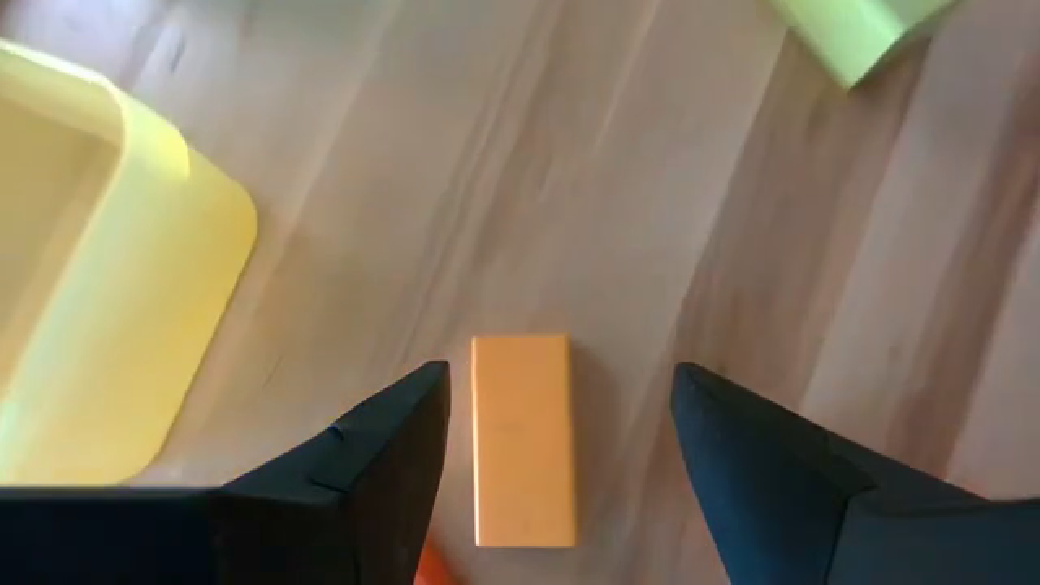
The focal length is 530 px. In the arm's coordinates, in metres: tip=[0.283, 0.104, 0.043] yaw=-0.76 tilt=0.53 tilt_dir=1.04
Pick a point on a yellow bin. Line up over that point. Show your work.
Yellow bin: at (127, 221)
Going straight down, the gripper lands at: (577, 388)
Offset right in the image ≈ -0.107 m
Offset up in the image ≈ 0.040 m
Image right, in the arm's axes = (cos(yaw), sin(yaw)) = (cos(-0.76), sin(-0.76)) = (0.725, -0.689)
Image up, in the arm's axes = (-sin(yaw), cos(yaw)) = (0.689, 0.725)
Move = offset right × image right + offset up × image up = -0.107 × (0.725, -0.689) + 0.040 × (0.689, 0.725) = (-0.050, 0.103) m
Goal = tip + move = (0.283, 0.104) + (-0.050, 0.103) = (0.233, 0.207) m
Length of the move = √((-0.050)² + 0.103²) = 0.114 m
Lined up before moving (within 0.02 m)? 0.114 ≥ 0.02, so no
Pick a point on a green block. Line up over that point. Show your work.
Green block: at (853, 31)
Going straight down, the gripper lands at: (577, 388)
Offset right in the image ≈ 0.083 m
Offset up in the image ≈ 0.104 m
Image right, in the arm's axes = (cos(yaw), sin(yaw)) = (cos(-0.76), sin(-0.76)) = (0.725, -0.689)
Image up, in the arm's axes = (-sin(yaw), cos(yaw)) = (0.689, 0.725)
Move = offset right × image right + offset up × image up = 0.083 × (0.725, -0.689) + 0.104 × (0.689, 0.725) = (0.132, 0.018) m
Goal = tip + move = (0.283, 0.104) + (0.132, 0.018) = (0.415, 0.122) m
Length of the move = √(0.132² + 0.018²) = 0.133 m
Lined up before moving (within 0.02 m)? 0.133 ≥ 0.02, so no
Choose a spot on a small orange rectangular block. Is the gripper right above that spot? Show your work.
Small orange rectangular block: at (522, 364)
Going straight down, the gripper lands at: (577, 388)
Offset right in the image ≈ -0.015 m
Offset up in the image ≈ 0.007 m
Image right, in the arm's axes = (cos(yaw), sin(yaw)) = (cos(-0.76), sin(-0.76)) = (0.725, -0.689)
Image up, in the arm's axes = (-sin(yaw), cos(yaw)) = (0.689, 0.725)
Move = offset right × image right + offset up × image up = -0.015 × (0.725, -0.689) + 0.007 × (0.689, 0.725) = (-0.006, 0.015) m
Goal = tip + move = (0.283, 0.104) + (-0.006, 0.015) = (0.277, 0.119) m
Length of the move = √((-0.006)² + 0.015²) = 0.016 m
Lined up (within 0.02 m)? 0.016 < 0.02, so yes
